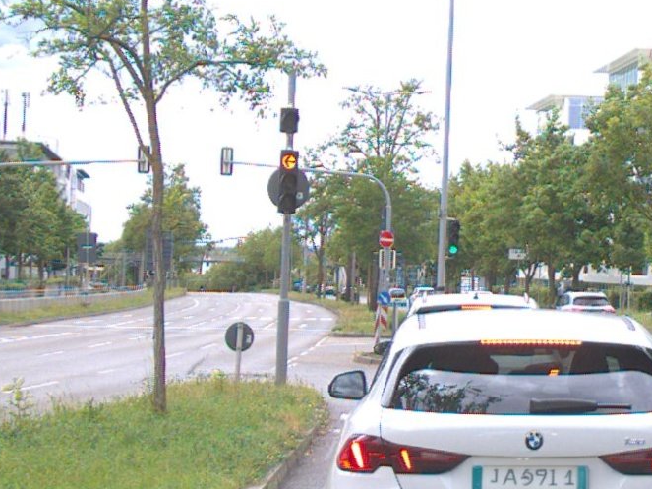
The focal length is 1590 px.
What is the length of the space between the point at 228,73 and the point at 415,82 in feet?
212

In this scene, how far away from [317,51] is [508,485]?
1002cm

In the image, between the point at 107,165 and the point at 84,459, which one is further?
the point at 107,165

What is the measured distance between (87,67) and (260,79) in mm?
1657

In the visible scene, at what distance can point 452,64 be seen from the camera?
38.9 meters

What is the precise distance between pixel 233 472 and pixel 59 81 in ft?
21.4

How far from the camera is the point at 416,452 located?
652 cm

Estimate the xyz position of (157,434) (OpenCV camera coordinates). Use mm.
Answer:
(-1507, 1640, 14595)

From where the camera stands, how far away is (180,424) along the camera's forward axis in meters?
15.4

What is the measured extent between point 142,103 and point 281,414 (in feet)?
11.0

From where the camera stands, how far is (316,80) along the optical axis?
16.5m

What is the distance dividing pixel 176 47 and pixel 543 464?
10.4 metres

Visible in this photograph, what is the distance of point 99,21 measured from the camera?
15725 mm

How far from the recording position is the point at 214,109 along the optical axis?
15.1 metres

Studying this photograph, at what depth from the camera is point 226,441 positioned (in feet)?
44.7

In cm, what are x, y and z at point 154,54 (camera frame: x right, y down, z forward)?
(-167, -179, 1611)

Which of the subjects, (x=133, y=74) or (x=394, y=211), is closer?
(x=133, y=74)

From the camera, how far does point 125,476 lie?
38.9 feet

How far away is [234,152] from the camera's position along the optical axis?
193ft

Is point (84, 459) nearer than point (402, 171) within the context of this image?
Yes

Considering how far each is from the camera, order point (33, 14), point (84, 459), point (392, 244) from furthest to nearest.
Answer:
point (392, 244)
point (33, 14)
point (84, 459)

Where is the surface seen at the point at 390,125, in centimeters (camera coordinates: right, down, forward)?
(316, -553, 7767)

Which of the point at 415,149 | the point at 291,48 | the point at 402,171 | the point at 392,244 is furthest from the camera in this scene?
the point at 415,149
